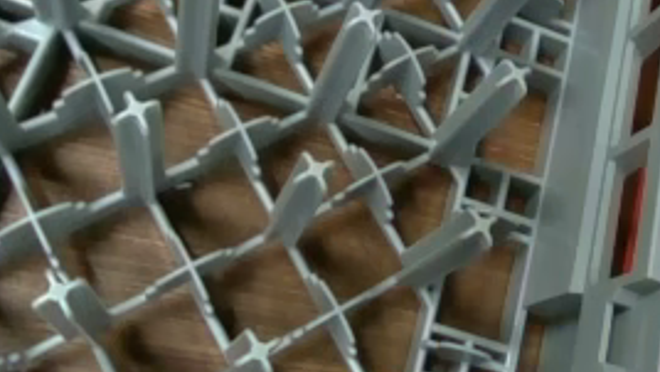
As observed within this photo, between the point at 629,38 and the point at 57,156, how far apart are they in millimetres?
223

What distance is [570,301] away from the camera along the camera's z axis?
0.935 feet

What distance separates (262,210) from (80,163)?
0.07 m

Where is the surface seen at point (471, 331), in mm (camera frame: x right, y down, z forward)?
(57, 58, 318)

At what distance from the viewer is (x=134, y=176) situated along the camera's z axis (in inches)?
10.83

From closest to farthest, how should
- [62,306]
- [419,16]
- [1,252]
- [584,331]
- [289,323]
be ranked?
[62,306] < [584,331] < [1,252] < [289,323] < [419,16]

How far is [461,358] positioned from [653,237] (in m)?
0.10

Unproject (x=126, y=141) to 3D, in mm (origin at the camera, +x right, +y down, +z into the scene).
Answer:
(-58, -13, 242)

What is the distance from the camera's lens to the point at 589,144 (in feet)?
0.97

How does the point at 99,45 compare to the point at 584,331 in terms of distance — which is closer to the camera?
the point at 584,331

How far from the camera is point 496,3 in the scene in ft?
0.99

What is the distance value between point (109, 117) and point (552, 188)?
0.565 ft

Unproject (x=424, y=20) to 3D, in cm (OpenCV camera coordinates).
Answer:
(4.1, -7.1, 33.9)

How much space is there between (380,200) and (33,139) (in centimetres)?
12.8

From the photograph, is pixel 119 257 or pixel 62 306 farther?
pixel 119 257

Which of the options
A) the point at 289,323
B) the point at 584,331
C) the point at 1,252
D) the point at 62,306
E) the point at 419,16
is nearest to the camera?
the point at 62,306

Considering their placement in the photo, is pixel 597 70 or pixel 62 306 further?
pixel 597 70

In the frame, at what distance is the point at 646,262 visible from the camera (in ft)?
0.78

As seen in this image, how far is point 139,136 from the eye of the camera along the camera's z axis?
0.773 ft

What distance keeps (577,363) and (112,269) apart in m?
0.17

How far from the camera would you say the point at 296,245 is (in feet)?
1.04

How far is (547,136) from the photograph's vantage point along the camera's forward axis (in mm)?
337

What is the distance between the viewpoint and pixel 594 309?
10.22 inches
